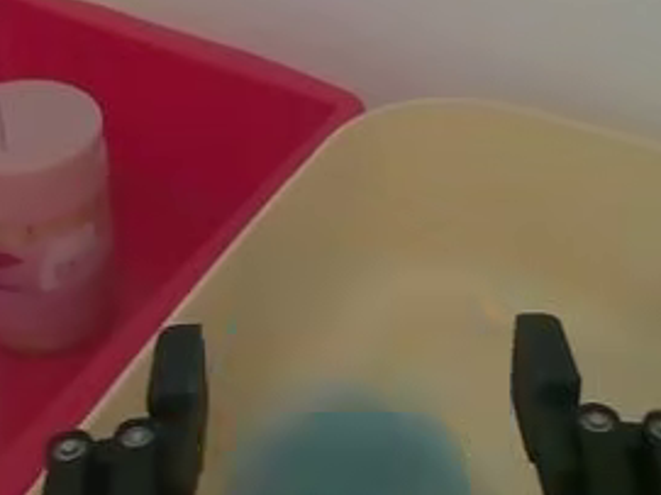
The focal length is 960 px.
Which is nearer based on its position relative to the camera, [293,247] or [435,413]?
[293,247]

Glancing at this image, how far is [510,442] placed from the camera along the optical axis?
11.95 inches

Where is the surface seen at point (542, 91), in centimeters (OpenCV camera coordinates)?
(7.8, -5.8, 35.3)

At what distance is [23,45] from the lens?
1.220 feet

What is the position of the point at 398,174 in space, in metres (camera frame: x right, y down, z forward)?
(0.022, -0.024, 0.316)

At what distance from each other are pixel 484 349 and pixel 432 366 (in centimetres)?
1.9

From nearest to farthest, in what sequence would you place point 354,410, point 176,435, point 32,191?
point 176,435 → point 32,191 → point 354,410

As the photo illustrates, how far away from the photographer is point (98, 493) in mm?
146

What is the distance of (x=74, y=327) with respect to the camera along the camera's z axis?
30.9 cm

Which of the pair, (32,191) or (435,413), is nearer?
(32,191)

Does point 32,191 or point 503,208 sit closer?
point 32,191

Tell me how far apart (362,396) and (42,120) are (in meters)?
0.131

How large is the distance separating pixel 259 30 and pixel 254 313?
6.75 inches

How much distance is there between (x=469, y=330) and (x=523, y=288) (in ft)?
0.078

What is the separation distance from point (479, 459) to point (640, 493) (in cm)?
15.6

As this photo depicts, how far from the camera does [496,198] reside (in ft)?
1.054

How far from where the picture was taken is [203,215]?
358mm

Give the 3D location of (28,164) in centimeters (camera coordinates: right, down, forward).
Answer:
(-8.4, -2.3, 26.5)

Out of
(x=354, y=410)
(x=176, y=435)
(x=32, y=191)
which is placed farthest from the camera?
(x=354, y=410)

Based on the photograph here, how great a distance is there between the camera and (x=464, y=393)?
317mm

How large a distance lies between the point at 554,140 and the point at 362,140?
6.1cm

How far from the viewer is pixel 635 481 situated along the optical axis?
5.77 inches

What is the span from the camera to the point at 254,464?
287 mm
